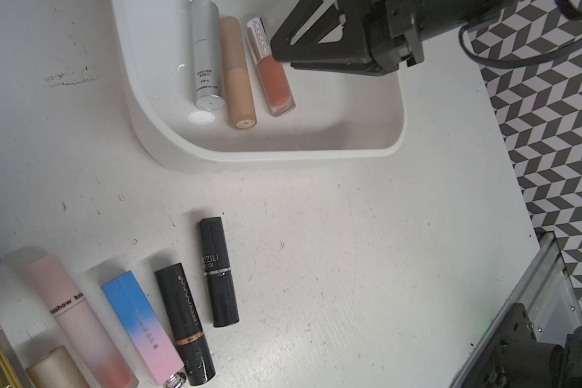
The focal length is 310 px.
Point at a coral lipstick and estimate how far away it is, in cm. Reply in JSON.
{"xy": [277, 84], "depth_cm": 28.4}
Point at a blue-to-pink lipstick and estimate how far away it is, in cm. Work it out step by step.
Position in the image: (141, 326)
Edge pixels: (115, 278), (172, 378)
Size in the image = sqrt((172 - 115)**2 + (378 - 278)**2) = 115 px
True size ~ 7.2 cm
Distance from the camera = focal length * true size / size in the image = 310 * 7.2 / 115 = 19.4 cm
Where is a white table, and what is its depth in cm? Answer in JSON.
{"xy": [312, 270], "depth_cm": 30.4}
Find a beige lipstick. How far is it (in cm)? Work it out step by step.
Position in the image: (237, 75)
Edge pixels: (230, 16), (243, 130)
Size in the image = sqrt((243 - 230)**2 + (130 - 16)**2) = 115 px
True size ~ 9.4 cm
Distance from the camera = focal length * true size / size in the image = 310 * 9.4 / 115 = 25.3 cm
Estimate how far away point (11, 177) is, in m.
0.195
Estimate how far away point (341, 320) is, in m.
0.314
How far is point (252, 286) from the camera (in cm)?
27.0
